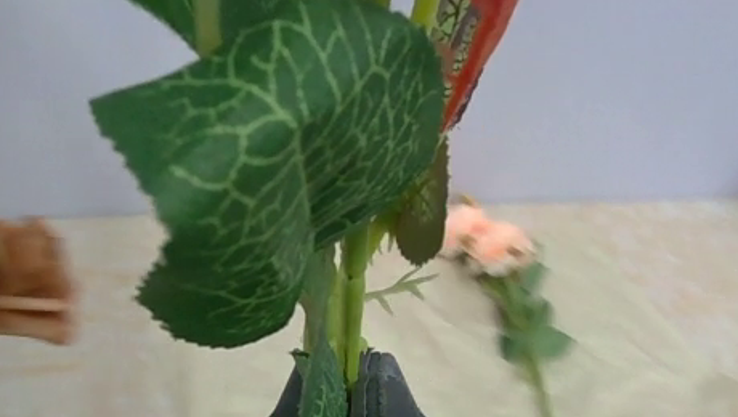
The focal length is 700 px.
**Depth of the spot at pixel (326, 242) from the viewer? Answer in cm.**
About 8.7 centimeters

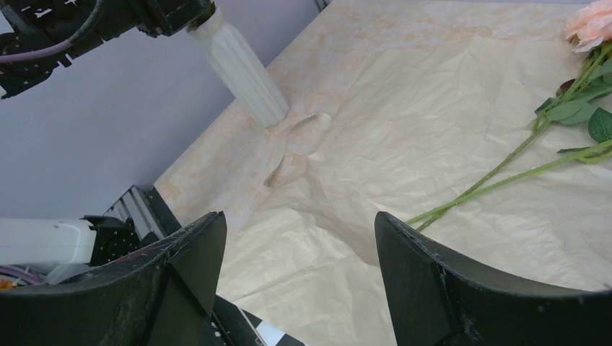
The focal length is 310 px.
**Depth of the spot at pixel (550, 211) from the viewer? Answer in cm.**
About 34.2 centimeters

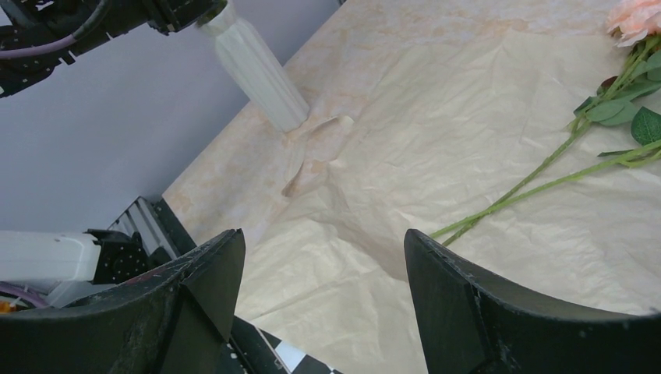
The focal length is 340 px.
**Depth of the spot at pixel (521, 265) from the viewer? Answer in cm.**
About 35.1 centimeters

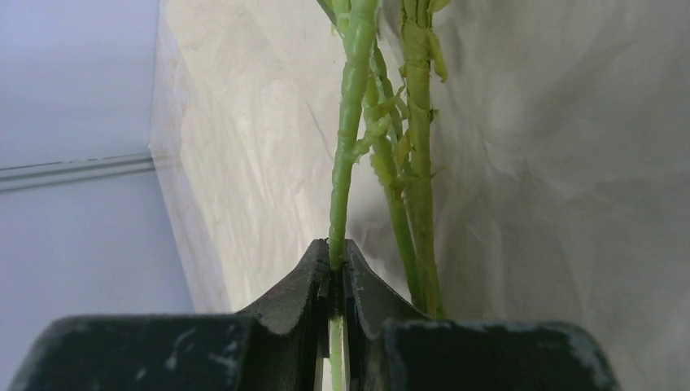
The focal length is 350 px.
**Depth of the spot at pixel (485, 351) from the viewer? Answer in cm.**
About 3.1 centimeters

